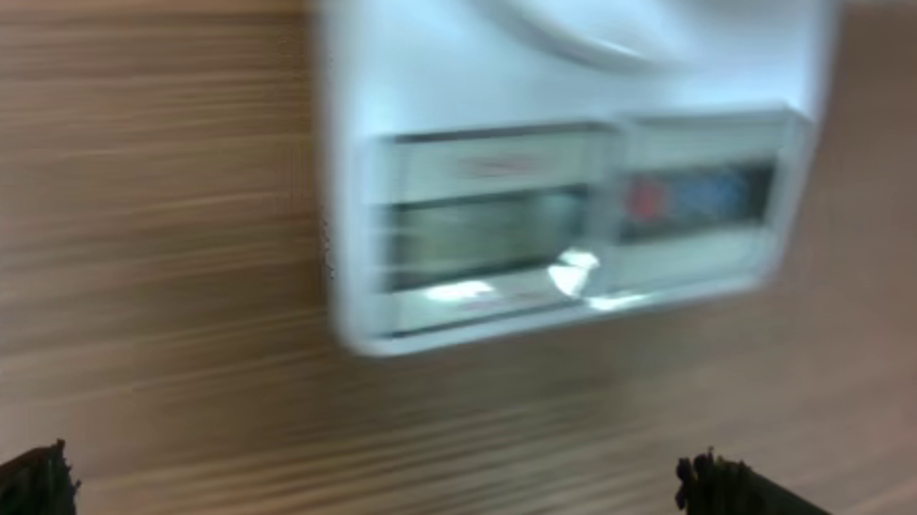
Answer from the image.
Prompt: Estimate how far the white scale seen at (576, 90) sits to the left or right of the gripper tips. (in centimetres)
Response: 4.8cm right.

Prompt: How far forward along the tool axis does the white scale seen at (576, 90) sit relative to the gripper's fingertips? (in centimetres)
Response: Approx. 10.4cm.

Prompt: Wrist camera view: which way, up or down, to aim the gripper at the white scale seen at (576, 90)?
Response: Up.

